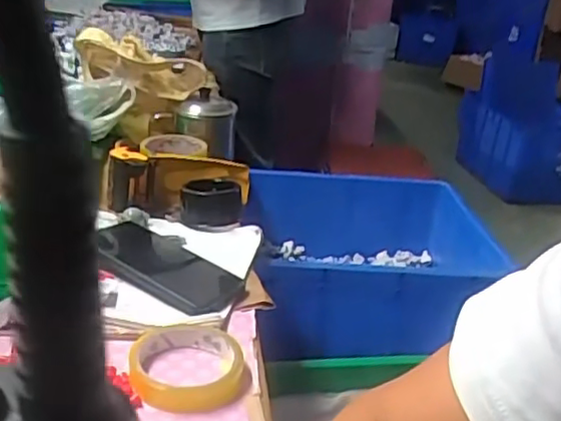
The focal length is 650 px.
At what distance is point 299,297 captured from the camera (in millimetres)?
1097

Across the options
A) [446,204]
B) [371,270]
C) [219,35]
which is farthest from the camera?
[219,35]

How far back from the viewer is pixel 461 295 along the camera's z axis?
1191 mm

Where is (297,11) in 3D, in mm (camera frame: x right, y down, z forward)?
(47, -561, 1846)

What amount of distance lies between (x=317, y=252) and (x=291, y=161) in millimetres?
813

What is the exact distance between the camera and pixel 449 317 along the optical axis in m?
1.189

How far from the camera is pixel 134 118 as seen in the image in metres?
1.000

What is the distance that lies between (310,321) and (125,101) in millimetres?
509

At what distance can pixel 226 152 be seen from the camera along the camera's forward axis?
1064mm

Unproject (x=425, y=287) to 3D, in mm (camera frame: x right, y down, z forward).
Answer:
(255, 135, 1159)

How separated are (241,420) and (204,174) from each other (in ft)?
1.372

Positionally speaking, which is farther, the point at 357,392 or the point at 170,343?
the point at 357,392

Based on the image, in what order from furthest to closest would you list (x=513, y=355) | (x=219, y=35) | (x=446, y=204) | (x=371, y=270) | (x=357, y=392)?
(x=219, y=35), (x=446, y=204), (x=371, y=270), (x=357, y=392), (x=513, y=355)

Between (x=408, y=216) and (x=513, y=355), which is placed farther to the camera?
(x=408, y=216)

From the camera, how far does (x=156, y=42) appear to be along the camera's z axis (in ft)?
8.308

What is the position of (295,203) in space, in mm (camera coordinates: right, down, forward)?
(33, -15, 1504)

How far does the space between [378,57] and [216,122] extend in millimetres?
1887

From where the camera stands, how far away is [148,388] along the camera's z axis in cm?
48.9

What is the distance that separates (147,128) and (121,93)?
201 mm

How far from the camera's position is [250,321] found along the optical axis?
0.609 metres

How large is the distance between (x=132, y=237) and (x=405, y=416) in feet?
1.371

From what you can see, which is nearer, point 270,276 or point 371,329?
point 270,276

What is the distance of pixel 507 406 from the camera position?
0.956 feet
